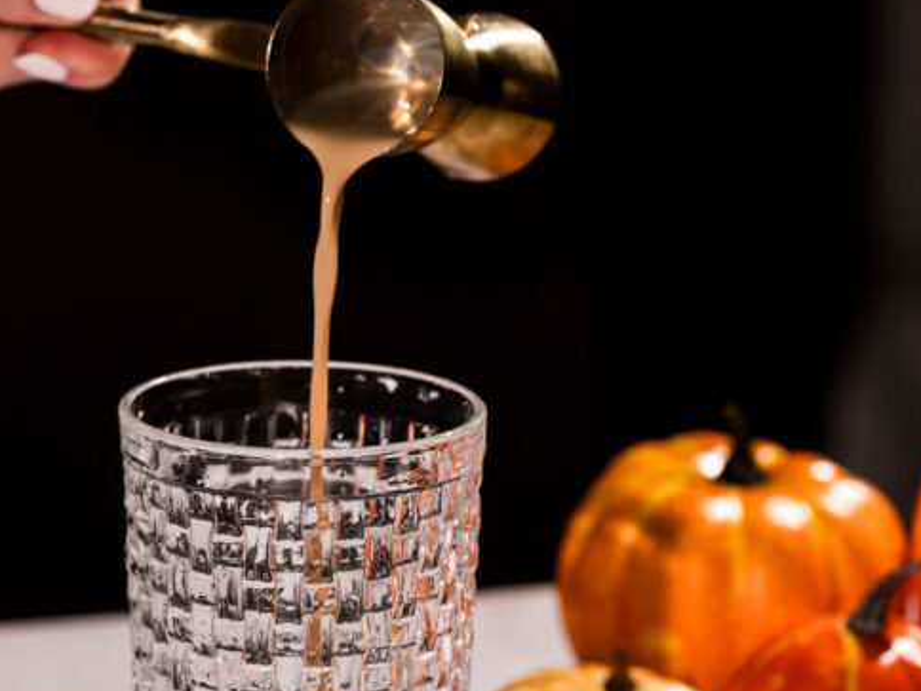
**What distance is the brass jigger located at column 379, row 71 from the camera at (centimetres)? Digits only.**
71.0

**What is the distance between the orange pumpkin located at column 716, row 551 and the brass jigger located at column 379, row 71, measured point to point (centimetres)? Digits only.**
22.7

**Tell me the distance from the viewpoint to the glass tumbler. Report lengths in centimetres. Digits only.**
68.6

**Can you estimate how far the spot at column 370, row 604 is from the glass tumbler located at column 299, row 672 (centimetres)? Digits only.**
2.1

**So how far away from us is the spot at column 370, row 604 in this picture (centimetres)? Digits only.**
68.4

